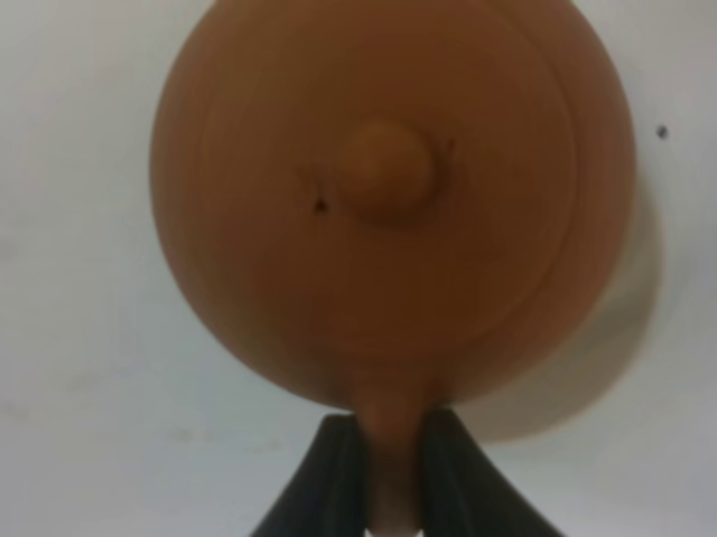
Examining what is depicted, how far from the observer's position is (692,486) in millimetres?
214

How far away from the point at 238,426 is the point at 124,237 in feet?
0.235

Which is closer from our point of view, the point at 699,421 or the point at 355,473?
the point at 355,473

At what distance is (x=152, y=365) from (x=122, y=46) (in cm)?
10.3

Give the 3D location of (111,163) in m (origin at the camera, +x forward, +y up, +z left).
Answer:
(0.219, 0.035, 0.079)

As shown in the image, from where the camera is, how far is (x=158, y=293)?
22.0 cm

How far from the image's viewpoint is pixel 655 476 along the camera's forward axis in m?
0.214

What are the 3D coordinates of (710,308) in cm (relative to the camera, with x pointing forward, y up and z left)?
(20.9, -1.1, -10.9)

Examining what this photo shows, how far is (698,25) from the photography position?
0.669ft

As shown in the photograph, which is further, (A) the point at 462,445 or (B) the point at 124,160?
(B) the point at 124,160

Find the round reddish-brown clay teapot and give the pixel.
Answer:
(381, 201)

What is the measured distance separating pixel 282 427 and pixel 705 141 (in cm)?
15.9

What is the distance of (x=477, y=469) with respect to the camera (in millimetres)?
93

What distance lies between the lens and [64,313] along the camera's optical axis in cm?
22.2

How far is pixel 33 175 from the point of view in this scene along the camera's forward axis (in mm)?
220

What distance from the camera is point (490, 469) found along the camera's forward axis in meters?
0.094

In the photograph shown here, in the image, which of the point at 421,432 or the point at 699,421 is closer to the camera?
the point at 421,432

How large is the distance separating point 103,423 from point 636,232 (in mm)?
180
